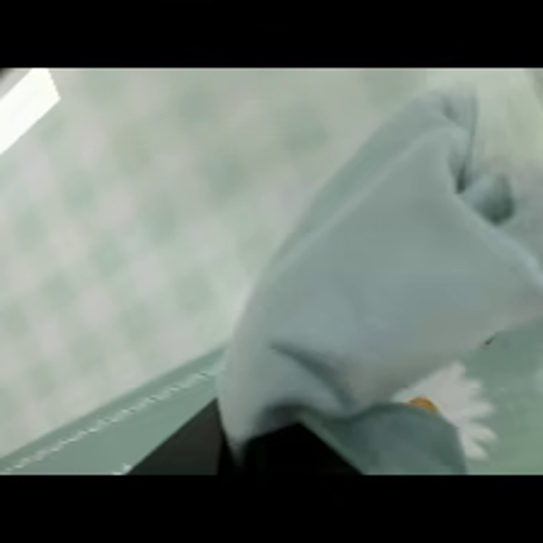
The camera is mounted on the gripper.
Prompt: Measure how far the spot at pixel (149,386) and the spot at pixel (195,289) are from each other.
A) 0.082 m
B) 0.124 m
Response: B) 0.124 m

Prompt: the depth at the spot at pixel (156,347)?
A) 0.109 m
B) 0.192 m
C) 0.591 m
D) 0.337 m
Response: C) 0.591 m

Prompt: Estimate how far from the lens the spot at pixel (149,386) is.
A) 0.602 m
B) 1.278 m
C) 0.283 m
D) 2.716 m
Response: A) 0.602 m

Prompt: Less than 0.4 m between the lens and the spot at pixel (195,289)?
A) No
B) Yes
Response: A) No

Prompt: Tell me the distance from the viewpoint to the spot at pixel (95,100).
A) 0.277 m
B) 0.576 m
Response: B) 0.576 m

